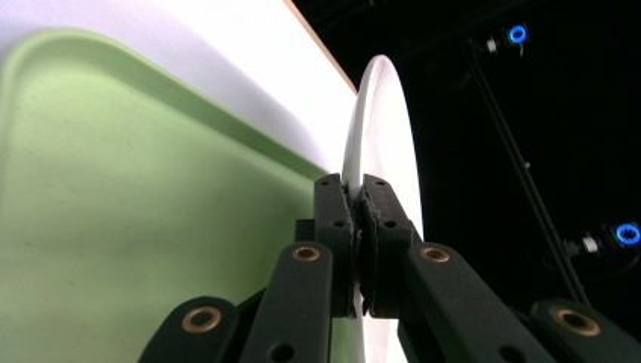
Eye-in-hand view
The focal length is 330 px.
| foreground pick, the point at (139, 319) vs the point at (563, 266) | the point at (139, 319) |
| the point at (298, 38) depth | 0.385 metres |
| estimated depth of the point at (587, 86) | 1.251 metres |
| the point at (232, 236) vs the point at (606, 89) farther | the point at (606, 89) |
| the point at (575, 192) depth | 1.204 metres |
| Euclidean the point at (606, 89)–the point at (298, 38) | 1.395 metres |
